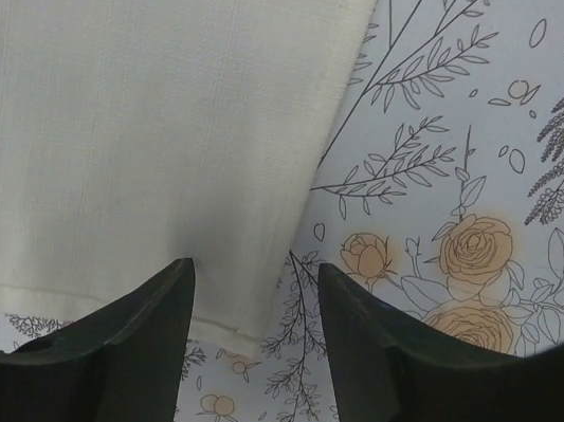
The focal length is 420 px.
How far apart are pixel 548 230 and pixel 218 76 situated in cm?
12.8

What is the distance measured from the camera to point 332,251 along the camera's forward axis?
0.155 metres

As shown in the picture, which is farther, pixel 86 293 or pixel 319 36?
pixel 86 293

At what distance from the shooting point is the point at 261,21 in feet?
0.422

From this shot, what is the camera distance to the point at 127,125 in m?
0.139

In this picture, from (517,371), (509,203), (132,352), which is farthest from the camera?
(509,203)

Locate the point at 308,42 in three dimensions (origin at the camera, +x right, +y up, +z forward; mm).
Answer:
(8, 52, 131)

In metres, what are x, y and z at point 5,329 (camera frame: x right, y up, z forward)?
(-0.117, -0.050, 0.166)

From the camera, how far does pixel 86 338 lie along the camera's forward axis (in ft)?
0.247

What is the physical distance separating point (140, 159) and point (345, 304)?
87 millimetres

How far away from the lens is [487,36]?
0.131 metres

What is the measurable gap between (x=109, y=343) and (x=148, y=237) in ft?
0.273

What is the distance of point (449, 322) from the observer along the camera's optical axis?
0.165 meters

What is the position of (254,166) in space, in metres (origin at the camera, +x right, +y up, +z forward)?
(-0.010, 0.015, 0.144)

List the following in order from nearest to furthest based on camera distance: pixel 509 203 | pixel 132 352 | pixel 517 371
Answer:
pixel 517 371 < pixel 132 352 < pixel 509 203

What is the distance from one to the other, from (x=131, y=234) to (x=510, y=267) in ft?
0.465

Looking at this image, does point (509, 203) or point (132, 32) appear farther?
point (509, 203)

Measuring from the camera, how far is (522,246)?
0.155 m

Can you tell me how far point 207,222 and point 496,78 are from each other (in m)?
0.107

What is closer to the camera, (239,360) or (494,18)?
(494,18)

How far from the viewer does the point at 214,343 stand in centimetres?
16.8

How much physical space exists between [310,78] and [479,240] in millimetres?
84

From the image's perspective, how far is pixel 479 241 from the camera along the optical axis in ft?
0.505
